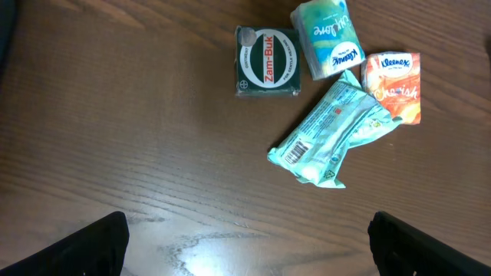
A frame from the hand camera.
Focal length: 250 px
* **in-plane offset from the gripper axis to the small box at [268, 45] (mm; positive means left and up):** (-20, 47)
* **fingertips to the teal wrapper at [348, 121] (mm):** 183
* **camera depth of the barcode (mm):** 244
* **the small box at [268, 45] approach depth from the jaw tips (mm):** 182
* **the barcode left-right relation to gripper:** right
